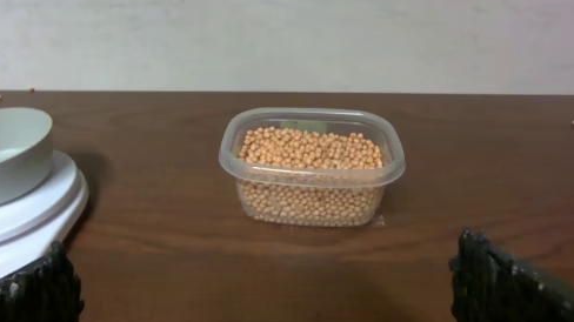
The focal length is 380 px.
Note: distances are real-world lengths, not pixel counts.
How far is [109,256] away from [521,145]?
485 mm

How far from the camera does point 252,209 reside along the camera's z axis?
1.164ft

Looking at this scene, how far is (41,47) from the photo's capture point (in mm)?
575

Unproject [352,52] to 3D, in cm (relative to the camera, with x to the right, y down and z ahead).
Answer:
(9.9, -16.7, 58.5)

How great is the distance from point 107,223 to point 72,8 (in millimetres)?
380

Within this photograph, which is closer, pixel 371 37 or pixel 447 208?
pixel 447 208

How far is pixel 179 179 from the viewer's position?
0.415 meters

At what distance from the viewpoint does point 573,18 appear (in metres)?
0.561

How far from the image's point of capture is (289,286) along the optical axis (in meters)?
0.304

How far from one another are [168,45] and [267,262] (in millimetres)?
404

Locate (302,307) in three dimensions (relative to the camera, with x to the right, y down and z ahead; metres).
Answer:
(0.011, 0.108, 0.288)

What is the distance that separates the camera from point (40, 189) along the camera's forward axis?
1.079 ft

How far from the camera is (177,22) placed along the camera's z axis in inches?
21.94

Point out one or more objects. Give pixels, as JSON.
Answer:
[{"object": "clear tub", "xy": [391, 174]}]

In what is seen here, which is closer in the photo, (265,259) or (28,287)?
(28,287)

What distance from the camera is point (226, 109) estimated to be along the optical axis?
0.563 metres

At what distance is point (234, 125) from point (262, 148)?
0.124 feet

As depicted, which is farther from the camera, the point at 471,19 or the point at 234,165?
the point at 471,19
